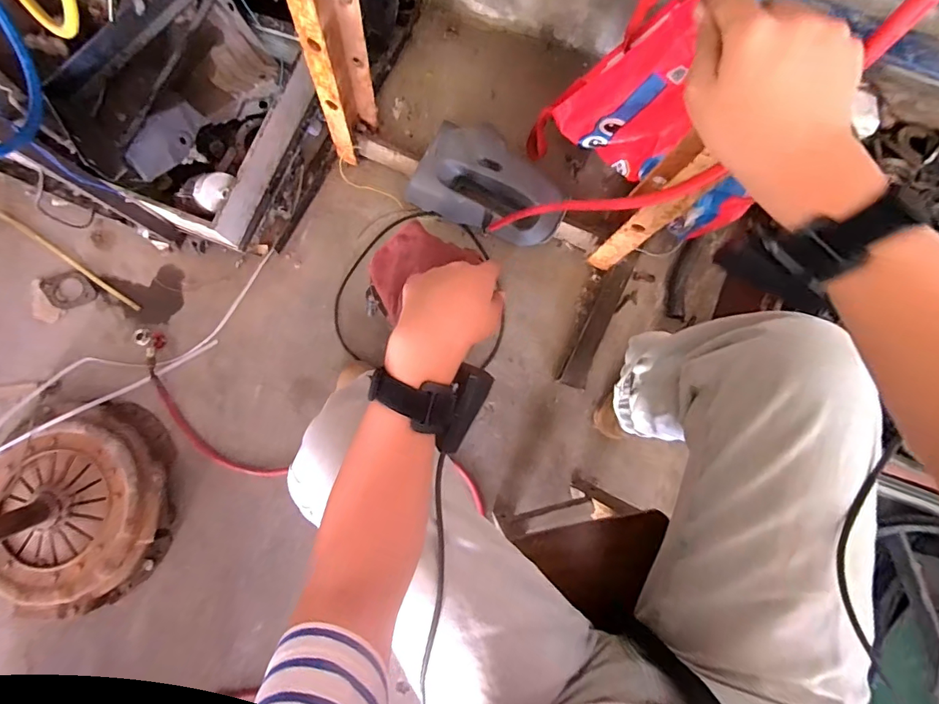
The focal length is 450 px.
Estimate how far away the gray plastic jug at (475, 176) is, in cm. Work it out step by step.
Edge pixels: (422, 156), (562, 218)
True span ~ 30.5 cm
Span in pixels = sqrt((562 - 422)**2 + (218 - 156)**2) = 153 px
Depth = focal length * true span / span in pixels = 450 * 30.5 / 153 = 89.7 cm
